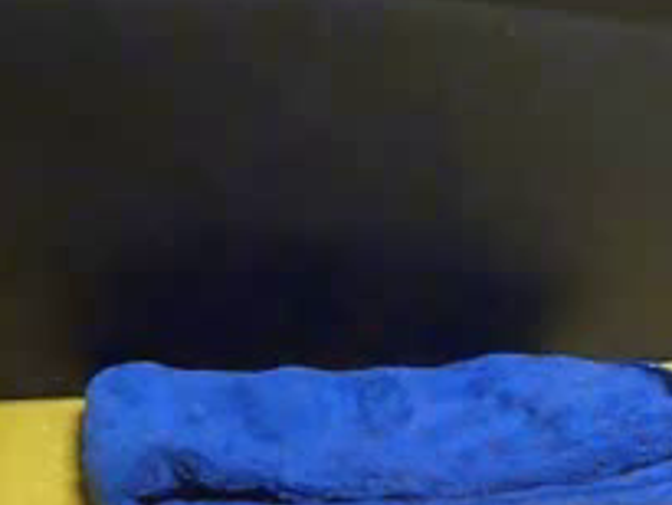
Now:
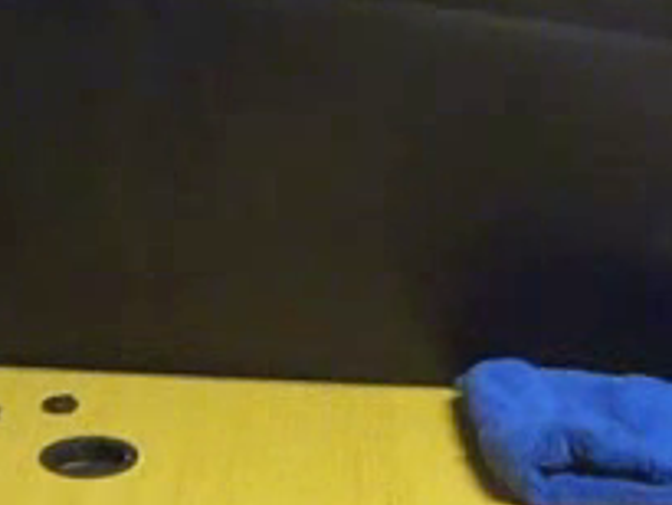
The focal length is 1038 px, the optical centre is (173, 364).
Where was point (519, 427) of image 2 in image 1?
[119, 450]
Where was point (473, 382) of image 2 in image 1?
[95, 394]
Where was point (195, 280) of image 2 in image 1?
out of view
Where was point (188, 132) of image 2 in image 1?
out of view
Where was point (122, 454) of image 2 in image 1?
out of view
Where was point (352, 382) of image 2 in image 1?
out of view
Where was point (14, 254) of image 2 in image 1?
out of view
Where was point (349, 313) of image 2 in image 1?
out of view
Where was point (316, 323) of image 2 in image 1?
out of view
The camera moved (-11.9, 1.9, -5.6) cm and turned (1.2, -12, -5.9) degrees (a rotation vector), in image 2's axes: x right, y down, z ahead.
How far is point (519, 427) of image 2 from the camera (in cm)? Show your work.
Same point in image 1: (119, 450)
Lens distortion: too large to triangulate
Depth ≈ 56.1 cm
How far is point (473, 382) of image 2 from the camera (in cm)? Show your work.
Same point in image 1: (95, 394)
Lens distortion: too large to triangulate
Depth ≈ 64.6 cm
